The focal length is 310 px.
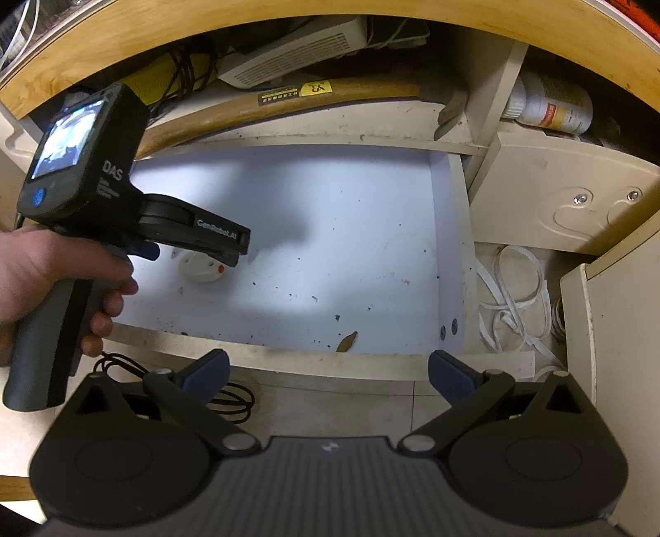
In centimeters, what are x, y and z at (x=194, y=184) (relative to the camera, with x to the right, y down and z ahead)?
(-15.9, -11.2, 32.5)

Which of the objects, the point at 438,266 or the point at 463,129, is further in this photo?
the point at 438,266

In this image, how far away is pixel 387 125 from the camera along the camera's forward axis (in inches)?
9.04

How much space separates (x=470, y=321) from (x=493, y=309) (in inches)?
7.52

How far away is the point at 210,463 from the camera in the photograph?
0.049 metres

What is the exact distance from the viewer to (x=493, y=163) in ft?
0.654

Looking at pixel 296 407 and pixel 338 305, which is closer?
pixel 338 305

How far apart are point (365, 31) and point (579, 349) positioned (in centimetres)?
37.8

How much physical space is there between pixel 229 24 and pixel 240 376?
13.65 inches

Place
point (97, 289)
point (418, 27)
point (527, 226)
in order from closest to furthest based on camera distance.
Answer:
point (97, 289)
point (418, 27)
point (527, 226)

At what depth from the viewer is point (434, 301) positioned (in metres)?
0.263

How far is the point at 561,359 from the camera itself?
31.2cm

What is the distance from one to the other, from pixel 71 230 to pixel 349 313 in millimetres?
221

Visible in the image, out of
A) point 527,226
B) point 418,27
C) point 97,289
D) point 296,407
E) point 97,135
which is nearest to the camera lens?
point 97,135

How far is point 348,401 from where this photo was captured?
32.9 cm

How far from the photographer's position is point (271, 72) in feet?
0.775

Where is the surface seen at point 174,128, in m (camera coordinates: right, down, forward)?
(-0.138, -0.134, 0.223)

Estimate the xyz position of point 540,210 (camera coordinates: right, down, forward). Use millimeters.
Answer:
(205, -68, 243)

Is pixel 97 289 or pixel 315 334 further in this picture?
pixel 315 334

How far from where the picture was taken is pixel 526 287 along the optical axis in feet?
1.164

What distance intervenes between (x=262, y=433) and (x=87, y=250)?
0.932 ft

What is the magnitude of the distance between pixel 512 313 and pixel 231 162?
392 millimetres

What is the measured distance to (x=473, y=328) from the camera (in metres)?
0.192
